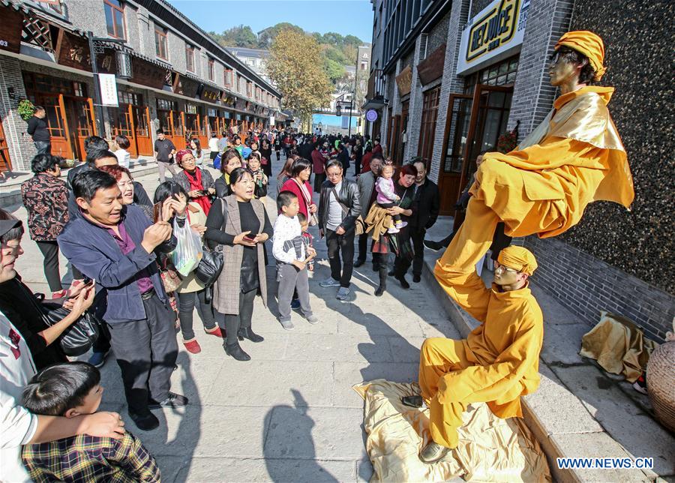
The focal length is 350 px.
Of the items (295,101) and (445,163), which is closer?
(445,163)

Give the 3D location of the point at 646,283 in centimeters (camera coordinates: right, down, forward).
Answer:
(294, 40, 330)

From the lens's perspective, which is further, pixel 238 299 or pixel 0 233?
pixel 238 299

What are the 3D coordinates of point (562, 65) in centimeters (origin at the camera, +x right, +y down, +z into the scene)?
(131, -103, 202)

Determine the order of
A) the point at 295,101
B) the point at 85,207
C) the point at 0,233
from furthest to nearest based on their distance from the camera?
the point at 295,101
the point at 85,207
the point at 0,233

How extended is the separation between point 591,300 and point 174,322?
434 centimetres

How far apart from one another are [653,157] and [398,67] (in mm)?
14251

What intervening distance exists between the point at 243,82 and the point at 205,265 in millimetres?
35803

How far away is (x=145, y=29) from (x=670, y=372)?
70.7 feet

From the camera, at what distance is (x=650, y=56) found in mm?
3320

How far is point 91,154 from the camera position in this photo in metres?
3.95

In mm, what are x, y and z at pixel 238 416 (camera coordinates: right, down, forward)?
(-823, 1451, 2867)

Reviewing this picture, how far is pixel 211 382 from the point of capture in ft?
10.7

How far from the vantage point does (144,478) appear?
5.64 ft

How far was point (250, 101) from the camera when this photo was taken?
3538 cm

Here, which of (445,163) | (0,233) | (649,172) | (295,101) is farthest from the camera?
(295,101)

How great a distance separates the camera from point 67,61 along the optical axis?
36.2ft

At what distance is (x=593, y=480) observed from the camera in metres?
2.17

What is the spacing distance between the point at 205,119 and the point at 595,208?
26.7 meters

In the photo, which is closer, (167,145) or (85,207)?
(85,207)

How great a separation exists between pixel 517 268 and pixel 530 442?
143 centimetres

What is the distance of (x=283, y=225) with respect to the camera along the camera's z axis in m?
3.79

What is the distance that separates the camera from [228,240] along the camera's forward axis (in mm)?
3297
